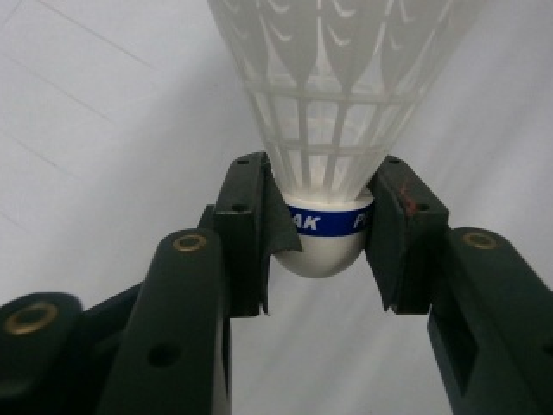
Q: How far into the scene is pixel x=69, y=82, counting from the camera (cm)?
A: That's 17.7 centimetres.
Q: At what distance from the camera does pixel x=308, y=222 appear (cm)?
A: Roughly 9.3 centimetres.
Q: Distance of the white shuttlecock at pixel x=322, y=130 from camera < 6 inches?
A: yep
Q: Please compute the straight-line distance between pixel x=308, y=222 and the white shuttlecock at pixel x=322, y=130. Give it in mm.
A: Best guess: 25 millimetres.
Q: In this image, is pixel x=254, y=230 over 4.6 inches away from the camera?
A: nope
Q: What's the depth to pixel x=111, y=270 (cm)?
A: Looks like 16.5 centimetres.
